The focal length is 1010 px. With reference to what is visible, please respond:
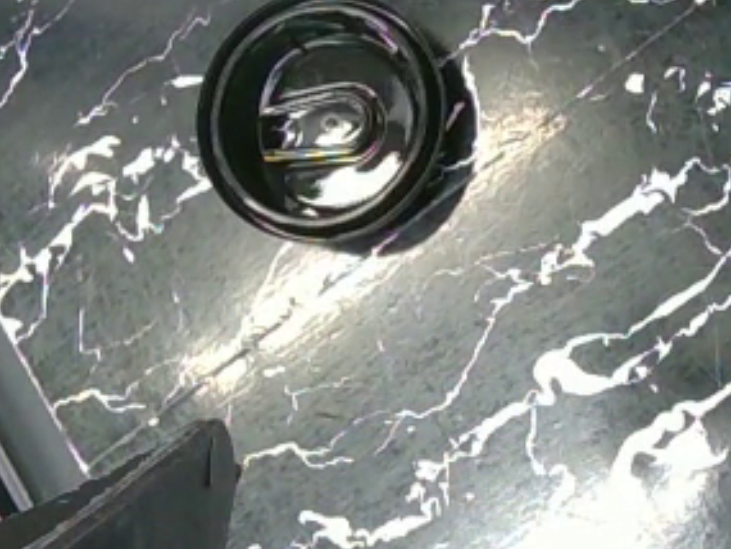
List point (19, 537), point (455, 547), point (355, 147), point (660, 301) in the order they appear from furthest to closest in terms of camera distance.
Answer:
1. point (355, 147)
2. point (455, 547)
3. point (660, 301)
4. point (19, 537)

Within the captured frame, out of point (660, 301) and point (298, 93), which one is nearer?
point (660, 301)

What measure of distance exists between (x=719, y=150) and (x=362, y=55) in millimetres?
132

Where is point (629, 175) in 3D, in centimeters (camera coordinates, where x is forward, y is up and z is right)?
(33.2, 3.4, 8.9)

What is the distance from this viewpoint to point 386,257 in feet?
1.202

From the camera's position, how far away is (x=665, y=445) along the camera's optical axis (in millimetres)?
320

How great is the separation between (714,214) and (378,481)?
15.0 cm

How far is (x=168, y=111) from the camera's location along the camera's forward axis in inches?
16.10

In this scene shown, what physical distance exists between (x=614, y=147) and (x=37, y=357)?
24.4cm

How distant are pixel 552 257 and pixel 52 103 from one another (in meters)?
0.218

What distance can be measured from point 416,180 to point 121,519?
244mm

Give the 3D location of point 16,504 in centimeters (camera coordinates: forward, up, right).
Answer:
(42.5, -9.2, -13.8)

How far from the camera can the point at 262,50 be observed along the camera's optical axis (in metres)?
0.372

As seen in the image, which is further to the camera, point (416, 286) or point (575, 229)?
point (416, 286)

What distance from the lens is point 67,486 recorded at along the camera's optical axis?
414mm

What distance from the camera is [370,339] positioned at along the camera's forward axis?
36.6 centimetres

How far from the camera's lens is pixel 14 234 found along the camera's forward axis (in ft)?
1.424

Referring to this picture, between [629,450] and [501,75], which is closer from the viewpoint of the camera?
[629,450]

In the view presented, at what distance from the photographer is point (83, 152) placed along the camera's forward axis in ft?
1.389

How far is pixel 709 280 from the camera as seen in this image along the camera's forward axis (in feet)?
1.045

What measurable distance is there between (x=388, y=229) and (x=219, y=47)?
0.331 ft

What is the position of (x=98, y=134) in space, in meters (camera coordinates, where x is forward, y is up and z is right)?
(0.421, 0.055, -0.103)

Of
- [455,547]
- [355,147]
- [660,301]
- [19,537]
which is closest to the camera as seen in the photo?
[19,537]
